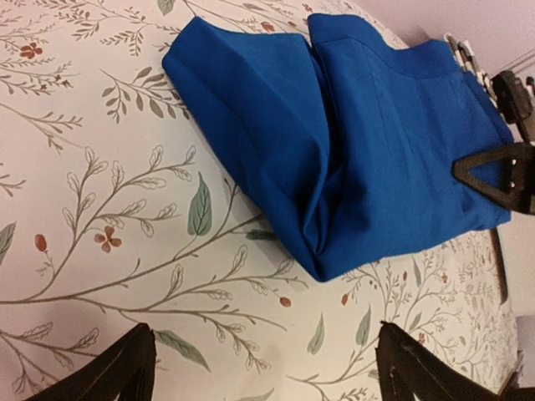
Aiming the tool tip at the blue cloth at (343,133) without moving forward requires 4.4 centimetres right and 5.2 centimetres up.
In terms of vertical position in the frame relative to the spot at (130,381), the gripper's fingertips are further up.
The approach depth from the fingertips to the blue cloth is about 9.7 centimetres.
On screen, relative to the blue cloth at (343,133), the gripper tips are lower.
